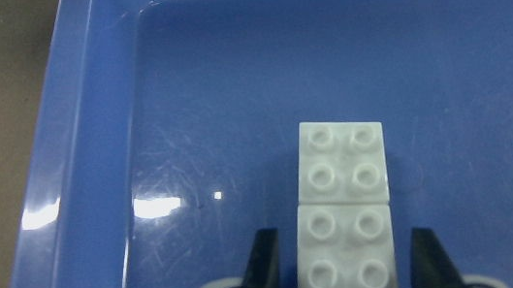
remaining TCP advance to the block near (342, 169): 1.0 cm
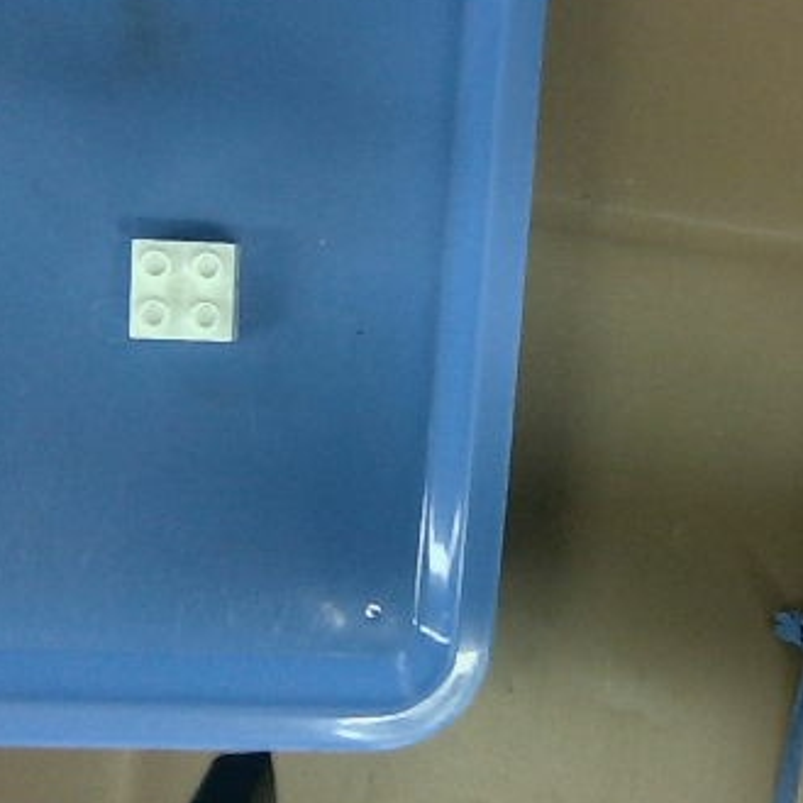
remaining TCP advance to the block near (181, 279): 23.3 cm
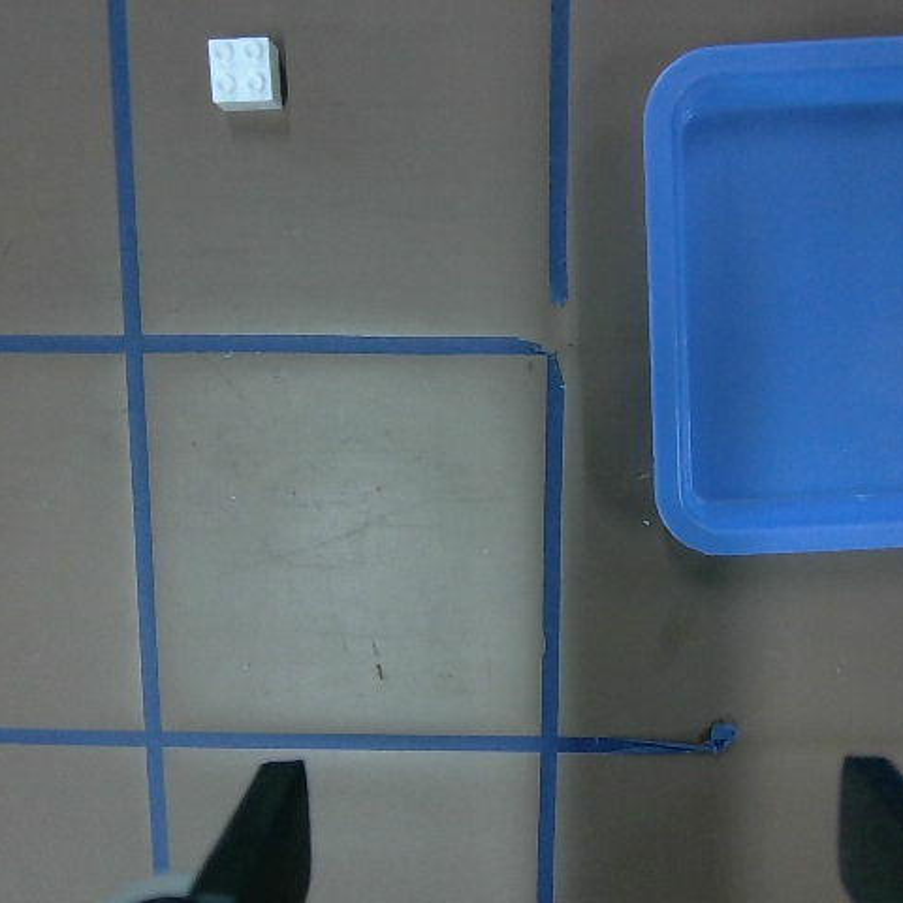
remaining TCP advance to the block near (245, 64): 32.9 cm
